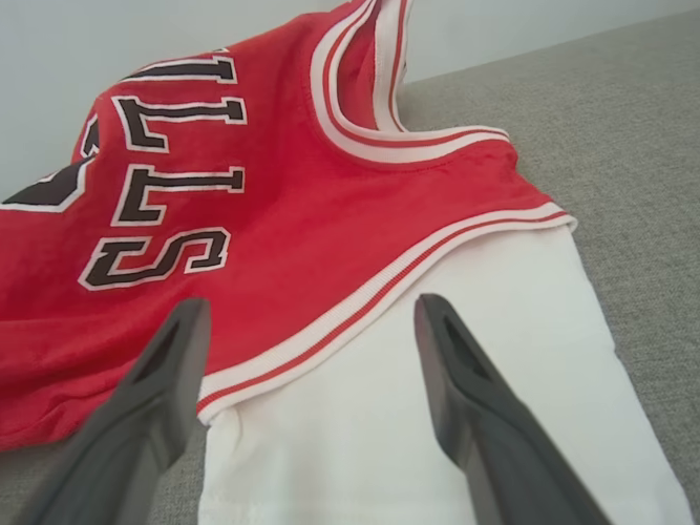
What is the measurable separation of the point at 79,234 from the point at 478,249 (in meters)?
0.157

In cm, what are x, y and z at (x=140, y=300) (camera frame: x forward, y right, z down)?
(21.8, -9.0, 1.6)

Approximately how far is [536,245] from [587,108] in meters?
0.128

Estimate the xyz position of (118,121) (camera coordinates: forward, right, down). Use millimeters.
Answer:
(208, -96, -59)

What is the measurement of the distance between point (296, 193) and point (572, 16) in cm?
41.3

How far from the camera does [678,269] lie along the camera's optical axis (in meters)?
0.183

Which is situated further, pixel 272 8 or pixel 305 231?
pixel 272 8

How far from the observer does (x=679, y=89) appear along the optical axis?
276mm

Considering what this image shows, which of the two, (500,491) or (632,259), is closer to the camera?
(500,491)

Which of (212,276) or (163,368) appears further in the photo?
(212,276)

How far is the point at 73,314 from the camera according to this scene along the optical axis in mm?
205

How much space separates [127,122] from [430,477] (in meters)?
0.178

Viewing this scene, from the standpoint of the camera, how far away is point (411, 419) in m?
0.163

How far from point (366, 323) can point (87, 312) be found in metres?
0.116

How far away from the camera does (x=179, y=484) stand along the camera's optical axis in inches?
6.67

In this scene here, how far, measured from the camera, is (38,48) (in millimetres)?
524

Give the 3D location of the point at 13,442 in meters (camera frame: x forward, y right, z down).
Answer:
(0.177, -0.120, 0.064)

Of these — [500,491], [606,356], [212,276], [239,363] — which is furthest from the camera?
[212,276]

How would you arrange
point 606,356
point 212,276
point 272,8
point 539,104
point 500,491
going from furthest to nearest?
point 272,8 > point 539,104 > point 212,276 > point 606,356 > point 500,491

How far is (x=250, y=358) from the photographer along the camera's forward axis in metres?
0.188

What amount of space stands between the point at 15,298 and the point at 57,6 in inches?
17.41

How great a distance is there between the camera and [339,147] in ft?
0.844

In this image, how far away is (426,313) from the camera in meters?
0.103
